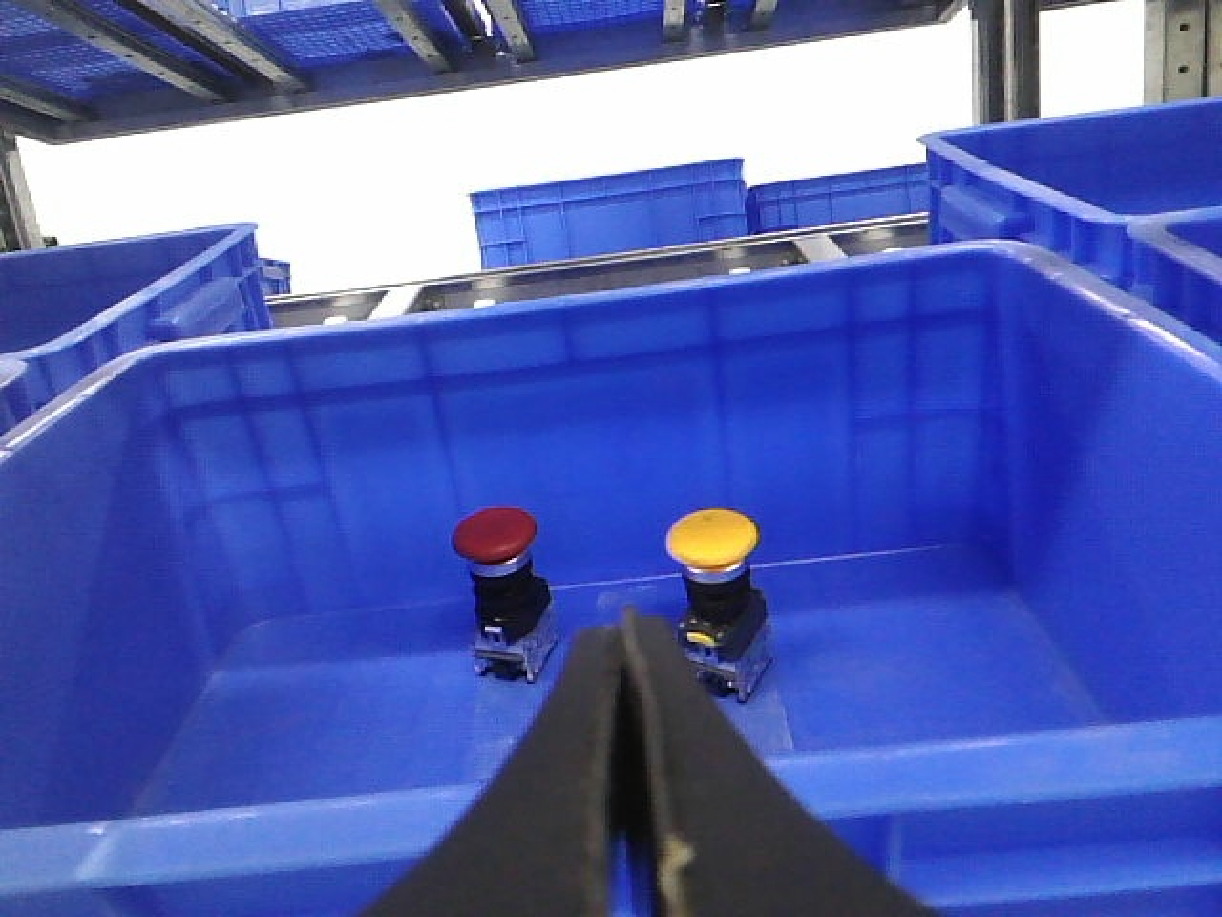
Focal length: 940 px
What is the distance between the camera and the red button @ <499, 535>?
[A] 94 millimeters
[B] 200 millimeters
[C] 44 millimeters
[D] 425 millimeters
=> [D]
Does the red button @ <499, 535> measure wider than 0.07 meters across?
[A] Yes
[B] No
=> [B]
